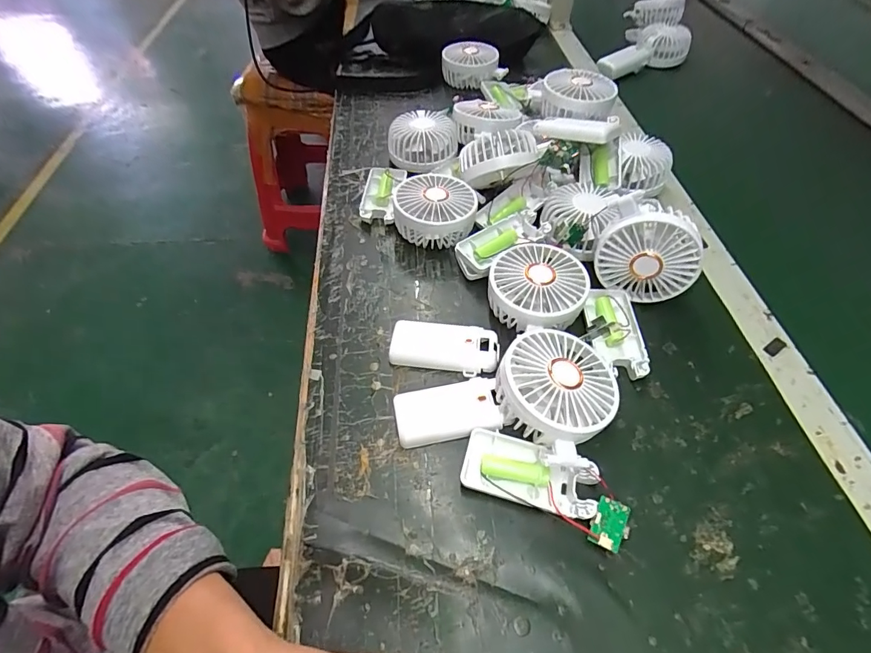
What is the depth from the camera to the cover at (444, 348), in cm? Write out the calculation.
Edges: (390, 340), (499, 355)
Physical size parallel to the image plane ~ 9.7 cm
Size in pixels = sqrt((499 - 390)**2 + (355 - 340)**2) = 110 px
Focal length ~ 440 px
Depth = focal length * physical size / size in pixels = 440 * 9.7 / 110 = 38.8 cm
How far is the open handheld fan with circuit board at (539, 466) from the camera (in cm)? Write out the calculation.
Edges: (468, 441), (629, 513)
Physical size parallel to the image plane ~ 13.0 cm
Size in pixels = sqrt((629 - 468)**2 + (513 - 441)**2) = 176 px
Depth = focal length * physical size / size in pixels = 440 * 13.0 / 176 = 32.5 cm
